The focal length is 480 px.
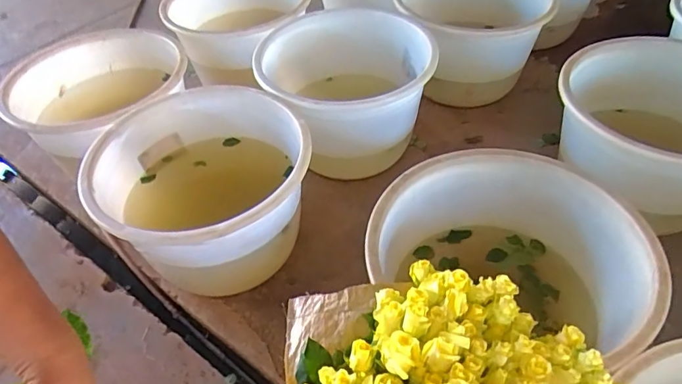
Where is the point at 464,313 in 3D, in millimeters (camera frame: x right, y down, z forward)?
(171, 169, 671)

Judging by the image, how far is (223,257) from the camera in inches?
44.22

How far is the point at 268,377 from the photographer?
4.000 ft

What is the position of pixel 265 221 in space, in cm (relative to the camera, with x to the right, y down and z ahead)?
(-17.5, 6.9, 111.5)

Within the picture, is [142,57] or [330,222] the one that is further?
[142,57]

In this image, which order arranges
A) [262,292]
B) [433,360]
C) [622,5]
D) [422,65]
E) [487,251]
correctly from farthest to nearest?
[622,5]
[422,65]
[262,292]
[487,251]
[433,360]

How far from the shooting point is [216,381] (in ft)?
3.903

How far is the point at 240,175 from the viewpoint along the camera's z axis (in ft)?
4.864

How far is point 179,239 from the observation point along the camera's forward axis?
1.029m

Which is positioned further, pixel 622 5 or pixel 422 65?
pixel 622 5

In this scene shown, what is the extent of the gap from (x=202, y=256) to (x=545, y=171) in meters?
0.800

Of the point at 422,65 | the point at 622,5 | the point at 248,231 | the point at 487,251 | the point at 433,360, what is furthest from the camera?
the point at 622,5

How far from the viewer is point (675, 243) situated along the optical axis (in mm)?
1415

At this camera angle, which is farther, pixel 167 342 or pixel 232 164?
pixel 232 164

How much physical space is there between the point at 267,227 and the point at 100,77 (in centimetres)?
122.4

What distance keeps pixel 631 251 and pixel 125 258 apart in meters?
1.351

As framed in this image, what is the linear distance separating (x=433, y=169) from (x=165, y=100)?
805mm

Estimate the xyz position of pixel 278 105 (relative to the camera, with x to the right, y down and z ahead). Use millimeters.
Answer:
(-175, -241, 1350)

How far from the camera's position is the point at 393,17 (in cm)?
164.3

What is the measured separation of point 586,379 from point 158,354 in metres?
1.015

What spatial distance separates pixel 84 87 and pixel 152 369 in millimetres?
1264

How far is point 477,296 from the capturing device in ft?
2.275

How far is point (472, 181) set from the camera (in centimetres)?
116.3
